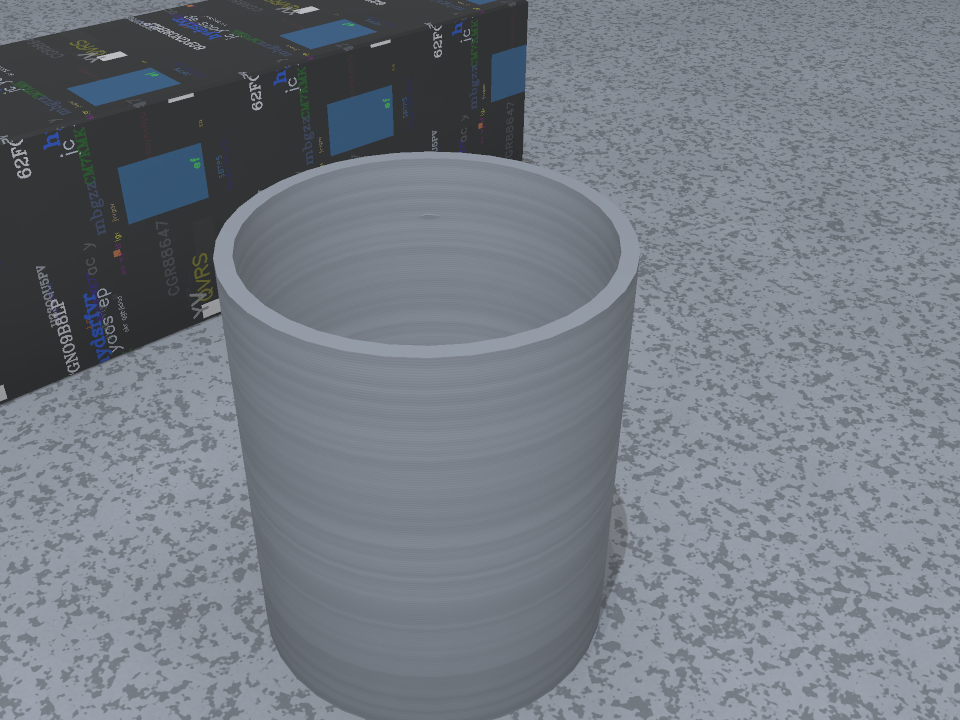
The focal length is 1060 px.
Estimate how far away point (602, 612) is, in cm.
21.6
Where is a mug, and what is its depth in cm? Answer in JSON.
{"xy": [435, 452], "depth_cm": 15.6}
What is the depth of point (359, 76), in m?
0.303
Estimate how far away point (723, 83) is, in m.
0.465
